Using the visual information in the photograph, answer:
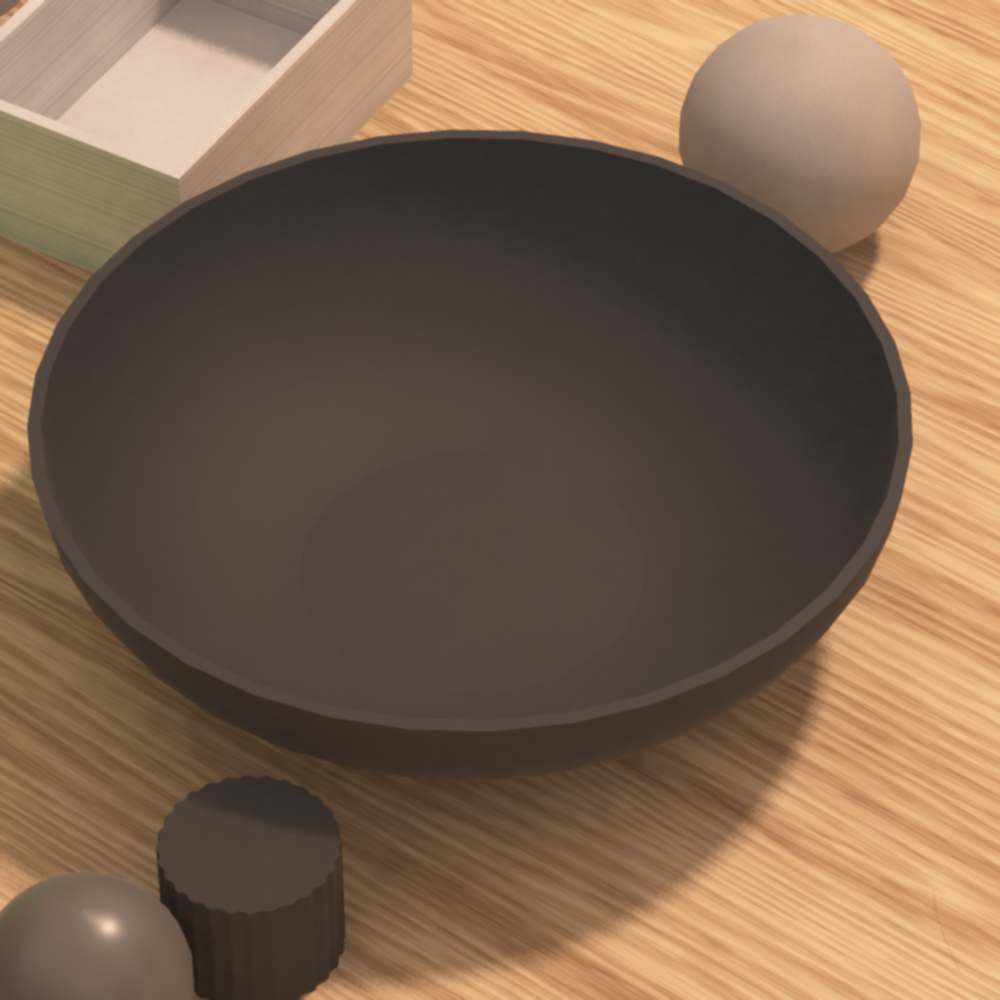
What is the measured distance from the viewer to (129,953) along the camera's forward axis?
87.1 cm

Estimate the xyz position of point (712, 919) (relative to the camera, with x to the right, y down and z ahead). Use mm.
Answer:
(43, 86, 928)

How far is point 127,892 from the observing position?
88.1cm

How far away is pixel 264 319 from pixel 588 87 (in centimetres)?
13.7

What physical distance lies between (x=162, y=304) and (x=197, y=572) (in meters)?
0.065

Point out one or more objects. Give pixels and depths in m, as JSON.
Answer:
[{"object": "ball", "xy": [806, 124], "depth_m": 1.036}]

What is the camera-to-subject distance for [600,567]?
0.996m

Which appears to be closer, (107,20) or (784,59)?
(784,59)

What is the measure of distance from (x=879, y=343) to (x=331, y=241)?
5.29 inches

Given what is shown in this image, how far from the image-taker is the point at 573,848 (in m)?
0.942

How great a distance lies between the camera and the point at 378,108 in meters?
1.116

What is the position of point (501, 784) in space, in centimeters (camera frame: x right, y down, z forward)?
(0.0, 6.0, 95.5)

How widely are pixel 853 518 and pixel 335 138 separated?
19.6 cm

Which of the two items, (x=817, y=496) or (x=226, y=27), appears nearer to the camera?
(x=817, y=496)

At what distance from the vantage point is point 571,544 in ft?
3.285

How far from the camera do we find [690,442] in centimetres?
101.7

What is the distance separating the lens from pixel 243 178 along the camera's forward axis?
1.018 m

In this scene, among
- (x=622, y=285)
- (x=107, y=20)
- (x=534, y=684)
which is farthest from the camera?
(x=107, y=20)
